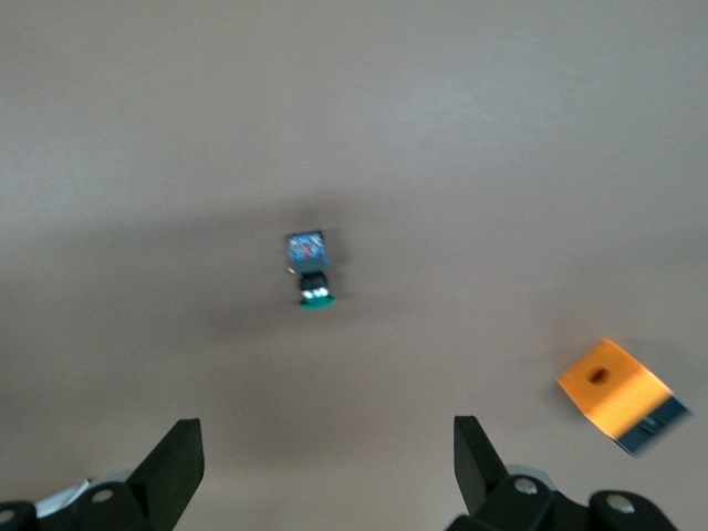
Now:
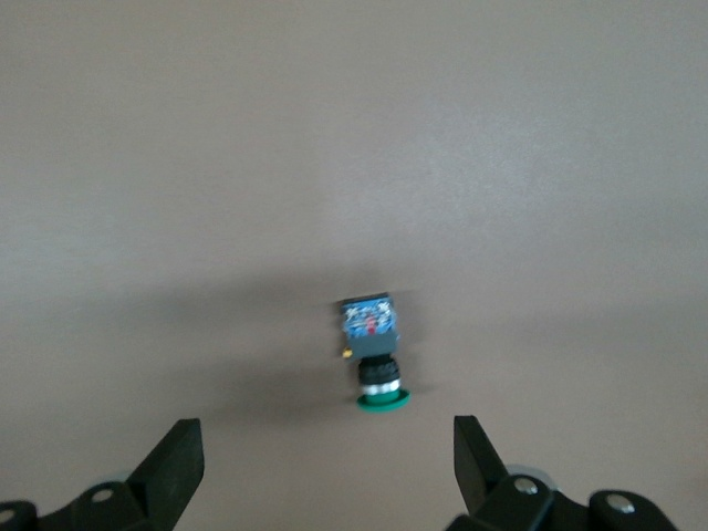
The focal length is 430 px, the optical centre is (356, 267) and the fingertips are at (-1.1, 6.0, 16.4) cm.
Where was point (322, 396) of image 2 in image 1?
[275, 299]
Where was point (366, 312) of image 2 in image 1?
[304, 243]
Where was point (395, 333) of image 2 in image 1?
[325, 258]
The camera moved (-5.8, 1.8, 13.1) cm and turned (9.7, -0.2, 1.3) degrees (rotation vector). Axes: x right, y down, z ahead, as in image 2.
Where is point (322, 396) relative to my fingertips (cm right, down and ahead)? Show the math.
Same point in image 1: (275, 299)
Lens distortion: small
Corrected for the turn = (275, 299) rotated by (-9.7, 0.2, -1.3) degrees = (276, 376)
Parallax in x = 276 - 322 = -46 px
Pixels from centre = 276 - 356 = -80 px
Depth = (focal length × move right - pixels from centre × move ahead) / parallax = (430 × (-5.8) - (-80) × 13.1) / (-46) = (-2494 - (-1048)) / (-46) = -1446 / (-46) = 31.4 cm
Right of the camera = (x - centre x) × depth / focal length = (322 - 356) × 31.4 / 430 = -2.5 cm
Down from the camera = (y - centre y) × depth / focal length = (396 - 267) × 31.4 / 430 = 9.4 cm
Offset = (right, down, depth) - fingertips = (-2.5, 9.4, 31.4) - (-1.1, 6.0, 16.4) = (-1.4, 3.4, 15.0) cm
Between the fingers? no
